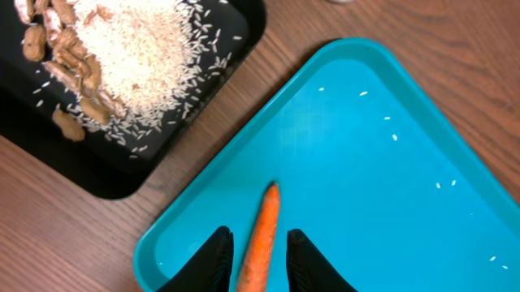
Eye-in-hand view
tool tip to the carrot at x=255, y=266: 16.1 centimetres
